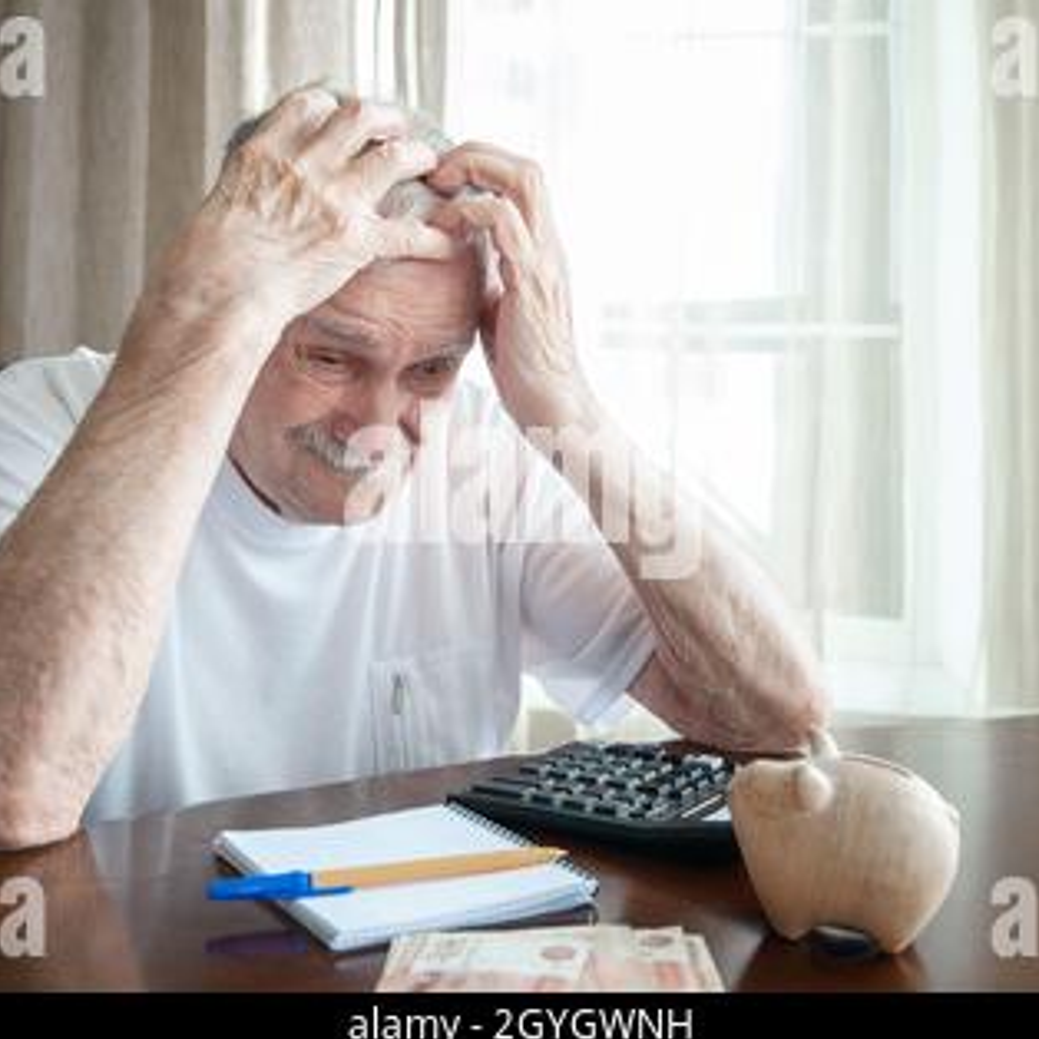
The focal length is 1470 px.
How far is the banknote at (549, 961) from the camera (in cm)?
71.7
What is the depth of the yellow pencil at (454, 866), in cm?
83.0
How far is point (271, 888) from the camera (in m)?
0.792
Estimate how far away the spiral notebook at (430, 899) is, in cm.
82.2
